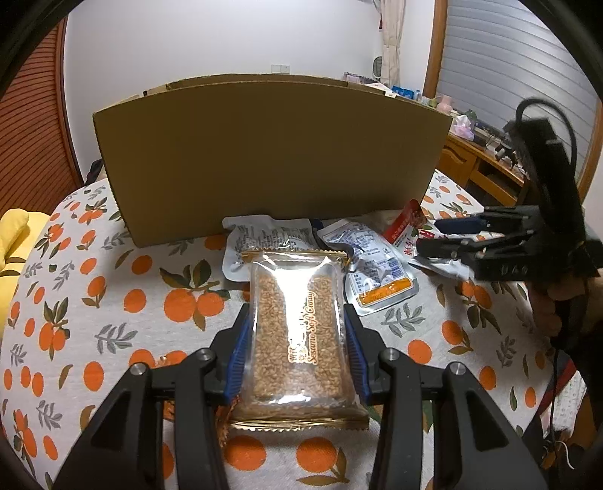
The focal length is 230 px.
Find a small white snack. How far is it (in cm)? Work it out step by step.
Location: (258, 232)
Edges: (226, 248), (317, 248)
Size in pixels = 317 - 226 = 91 px
Actual size ~ 6.7 cm
Distance from the camera = focal length * actual size / size in pixels = 230 * 6.7 / 91 = 16.9 cm
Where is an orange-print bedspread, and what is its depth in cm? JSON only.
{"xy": [114, 302], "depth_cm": 12.7}
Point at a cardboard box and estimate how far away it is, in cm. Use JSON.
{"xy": [198, 152], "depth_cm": 13.1}
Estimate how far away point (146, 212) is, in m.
0.148
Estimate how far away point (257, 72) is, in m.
1.489
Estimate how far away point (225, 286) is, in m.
0.153
